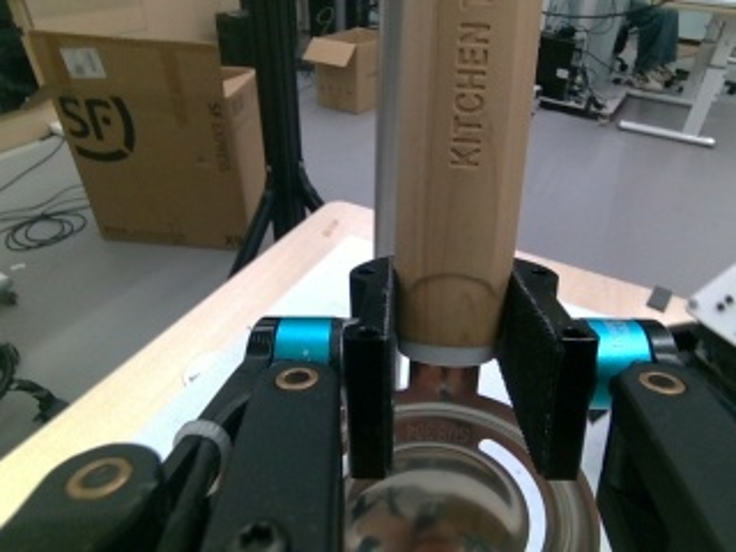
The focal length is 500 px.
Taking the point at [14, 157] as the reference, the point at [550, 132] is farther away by 1.8 feet.
